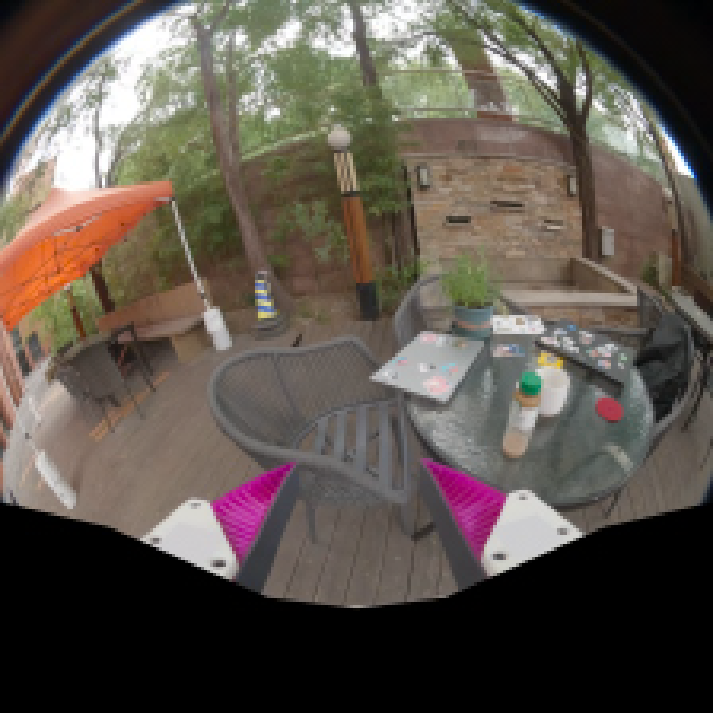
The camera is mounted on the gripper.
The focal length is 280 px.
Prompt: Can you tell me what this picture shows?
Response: It shows an outdoor patio with a round table, woven chairs and an orange canopy, backed by trees and walls, with a gripper's magenta fingers in the foreground.

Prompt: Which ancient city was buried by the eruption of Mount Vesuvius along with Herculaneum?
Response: Pompeii was buried along with Herculaneum in AD 79.

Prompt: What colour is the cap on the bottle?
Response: The bottle's cap is green.

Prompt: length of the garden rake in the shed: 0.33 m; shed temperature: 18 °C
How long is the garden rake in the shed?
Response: The garden rake is 0.33 m long.

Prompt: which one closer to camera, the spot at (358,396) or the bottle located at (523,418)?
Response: bottle located at (523,418)

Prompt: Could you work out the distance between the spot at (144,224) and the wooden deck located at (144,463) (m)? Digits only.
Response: 3.51

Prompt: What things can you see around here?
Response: Chairs, table, laptops, bottle, potted plant, canopy, lamp post, trees.

